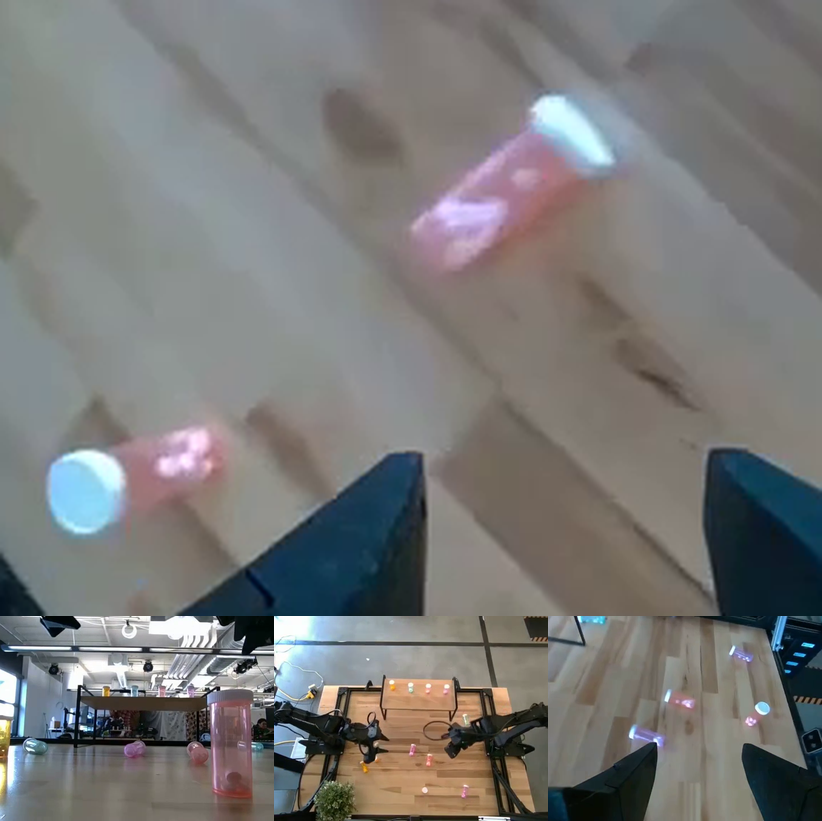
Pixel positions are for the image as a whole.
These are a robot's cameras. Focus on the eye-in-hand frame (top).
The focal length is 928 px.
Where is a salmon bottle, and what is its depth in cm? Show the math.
Position in the image: (509, 187)
Opposite edges: (439, 270), (593, 116)
Span in pixels = √((593 - 439)² + (270 - 116)²) = 218 px
Actual span ≈ 7.2 cm
Distance = focal length · actual span / span in pixels = 928 · 7.2 / 218 = 30.6 cm
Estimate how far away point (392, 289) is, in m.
0.322
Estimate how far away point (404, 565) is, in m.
0.084
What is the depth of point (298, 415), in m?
0.341
